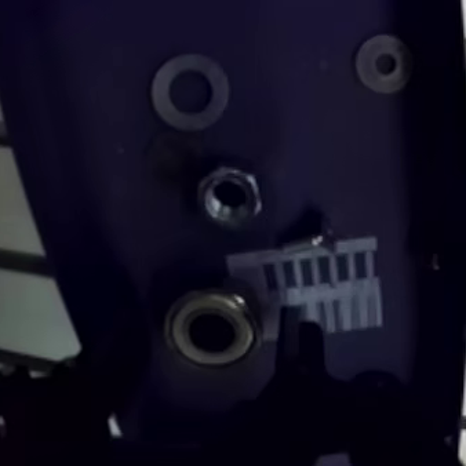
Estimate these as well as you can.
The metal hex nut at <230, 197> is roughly 0.7 inches across.
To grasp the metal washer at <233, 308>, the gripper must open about 1.3 inches.
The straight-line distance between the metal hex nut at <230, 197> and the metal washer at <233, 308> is 1.4 inches.
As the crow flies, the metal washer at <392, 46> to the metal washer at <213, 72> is 2.1 inches.
